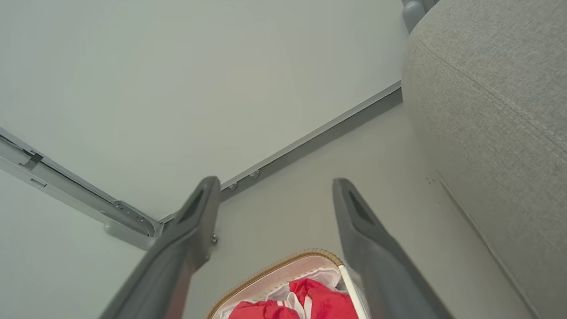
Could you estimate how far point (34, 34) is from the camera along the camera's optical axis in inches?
21.25

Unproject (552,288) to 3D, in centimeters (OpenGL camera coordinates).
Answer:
(21.2, -10.2, -22.6)

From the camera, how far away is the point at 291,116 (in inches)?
29.17

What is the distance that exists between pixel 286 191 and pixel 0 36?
2.430ft

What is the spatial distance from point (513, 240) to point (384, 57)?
1.664ft

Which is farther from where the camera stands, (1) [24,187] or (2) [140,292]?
(1) [24,187]

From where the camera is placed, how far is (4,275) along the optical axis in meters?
0.521

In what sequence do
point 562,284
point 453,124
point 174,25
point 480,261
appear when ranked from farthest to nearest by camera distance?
point 174,25
point 480,261
point 453,124
point 562,284

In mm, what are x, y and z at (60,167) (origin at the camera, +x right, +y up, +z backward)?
(-642, -23, -768)

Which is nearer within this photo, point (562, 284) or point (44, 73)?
point (562, 284)

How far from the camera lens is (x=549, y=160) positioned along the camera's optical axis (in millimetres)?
200

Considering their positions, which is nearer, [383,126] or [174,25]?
[174,25]

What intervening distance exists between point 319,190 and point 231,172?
0.894 feet

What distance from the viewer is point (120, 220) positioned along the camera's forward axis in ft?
2.784

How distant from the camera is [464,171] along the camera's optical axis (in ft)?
0.993

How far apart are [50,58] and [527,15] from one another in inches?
31.19

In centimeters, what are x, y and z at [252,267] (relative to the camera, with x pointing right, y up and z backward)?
(-7.8, -27.1, -70.5)

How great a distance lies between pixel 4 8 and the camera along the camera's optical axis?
1.640ft

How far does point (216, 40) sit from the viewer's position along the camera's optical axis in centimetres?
59.9

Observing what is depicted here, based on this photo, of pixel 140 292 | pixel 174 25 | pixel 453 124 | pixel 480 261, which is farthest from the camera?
pixel 174 25

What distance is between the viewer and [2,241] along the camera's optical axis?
54.3cm

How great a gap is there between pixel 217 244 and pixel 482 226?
2.222ft

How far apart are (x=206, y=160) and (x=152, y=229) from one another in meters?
0.348
